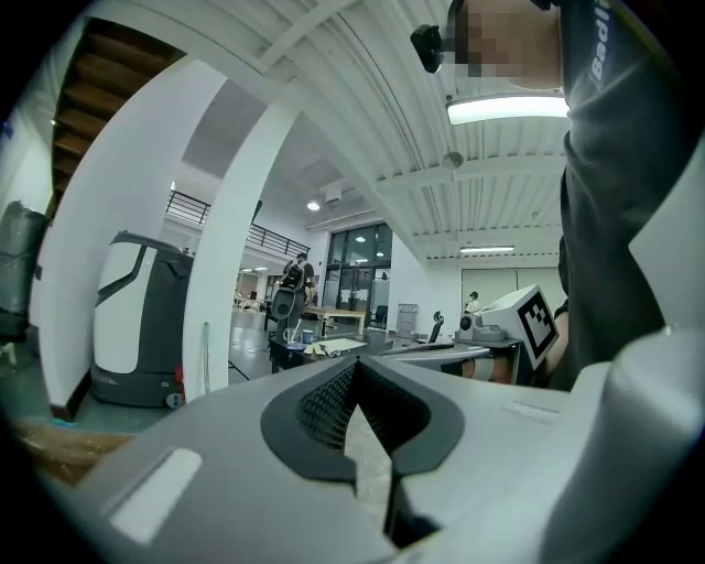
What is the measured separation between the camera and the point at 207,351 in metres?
0.551

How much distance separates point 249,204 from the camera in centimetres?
73.2

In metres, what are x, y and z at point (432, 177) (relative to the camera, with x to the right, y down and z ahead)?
(0.924, -1.160, 1.703)

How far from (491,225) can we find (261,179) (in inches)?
146.21

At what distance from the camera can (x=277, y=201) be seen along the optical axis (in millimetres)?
6310

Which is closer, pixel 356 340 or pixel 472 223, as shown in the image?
pixel 356 340

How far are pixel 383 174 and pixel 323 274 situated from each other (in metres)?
5.212

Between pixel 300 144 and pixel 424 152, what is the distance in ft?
13.245

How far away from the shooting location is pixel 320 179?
5.340 metres

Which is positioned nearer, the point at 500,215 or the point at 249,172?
the point at 249,172

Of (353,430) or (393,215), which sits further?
(393,215)

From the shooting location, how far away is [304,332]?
1.061 meters

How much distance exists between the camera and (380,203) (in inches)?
88.74

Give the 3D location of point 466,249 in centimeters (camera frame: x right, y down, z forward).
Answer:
(239.4, -55.3, 314.2)

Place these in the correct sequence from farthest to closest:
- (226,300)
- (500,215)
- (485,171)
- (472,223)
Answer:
(472,223) > (500,215) > (485,171) > (226,300)

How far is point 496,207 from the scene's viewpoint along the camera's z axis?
6.938 ft

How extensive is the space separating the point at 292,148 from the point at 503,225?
18.478 ft

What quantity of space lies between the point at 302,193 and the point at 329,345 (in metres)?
6.607

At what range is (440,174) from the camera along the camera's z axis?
1651 millimetres

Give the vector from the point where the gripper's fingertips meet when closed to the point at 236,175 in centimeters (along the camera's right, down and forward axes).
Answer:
(-60.2, -55.5, 54.6)

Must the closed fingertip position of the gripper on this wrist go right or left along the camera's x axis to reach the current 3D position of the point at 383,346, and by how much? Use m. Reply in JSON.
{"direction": "right", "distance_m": 0.247}

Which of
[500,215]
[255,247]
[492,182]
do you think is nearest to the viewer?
[492,182]

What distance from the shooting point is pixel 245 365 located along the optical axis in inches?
61.91

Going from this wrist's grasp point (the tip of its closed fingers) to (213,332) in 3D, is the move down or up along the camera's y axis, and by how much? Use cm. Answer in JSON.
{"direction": "down", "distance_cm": 20.0}

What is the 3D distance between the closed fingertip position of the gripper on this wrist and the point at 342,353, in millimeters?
993

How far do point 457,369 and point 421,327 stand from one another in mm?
5056

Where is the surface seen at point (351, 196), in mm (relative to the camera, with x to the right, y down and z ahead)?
(-101, -3048, 6063)
